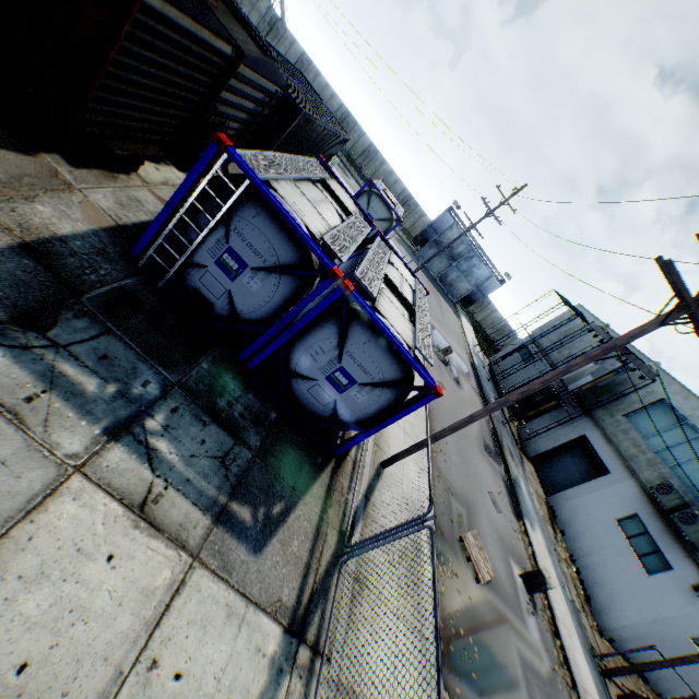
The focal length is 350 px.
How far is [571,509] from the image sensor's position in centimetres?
2022

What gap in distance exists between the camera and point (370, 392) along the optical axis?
23.7 ft

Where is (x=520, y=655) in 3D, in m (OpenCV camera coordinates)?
(4.87, 8.72, 9.95)

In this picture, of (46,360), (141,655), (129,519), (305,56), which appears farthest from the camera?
(305,56)

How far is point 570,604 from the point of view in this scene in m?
14.9

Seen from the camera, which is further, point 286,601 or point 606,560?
point 606,560

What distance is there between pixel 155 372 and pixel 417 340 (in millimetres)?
5296

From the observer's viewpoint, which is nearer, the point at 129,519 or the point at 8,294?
the point at 129,519

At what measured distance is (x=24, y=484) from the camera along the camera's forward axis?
3.82 meters

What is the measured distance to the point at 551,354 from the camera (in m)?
31.6

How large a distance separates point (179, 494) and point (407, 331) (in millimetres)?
5277

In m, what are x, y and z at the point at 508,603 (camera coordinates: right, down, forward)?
(5.07, 8.10, 11.15)

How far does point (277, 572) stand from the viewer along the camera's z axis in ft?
18.1

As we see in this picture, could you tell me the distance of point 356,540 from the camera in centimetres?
724

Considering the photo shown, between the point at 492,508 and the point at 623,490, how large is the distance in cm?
1004

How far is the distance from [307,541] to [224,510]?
5.73 feet

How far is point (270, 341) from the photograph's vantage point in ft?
29.0

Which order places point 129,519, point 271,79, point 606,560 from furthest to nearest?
1. point 606,560
2. point 271,79
3. point 129,519

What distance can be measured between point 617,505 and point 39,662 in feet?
78.2

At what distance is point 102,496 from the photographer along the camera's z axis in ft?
14.1

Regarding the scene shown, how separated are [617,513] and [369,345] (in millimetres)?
20001

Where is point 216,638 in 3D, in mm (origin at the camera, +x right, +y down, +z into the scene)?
(-1667, 3629, 4391)
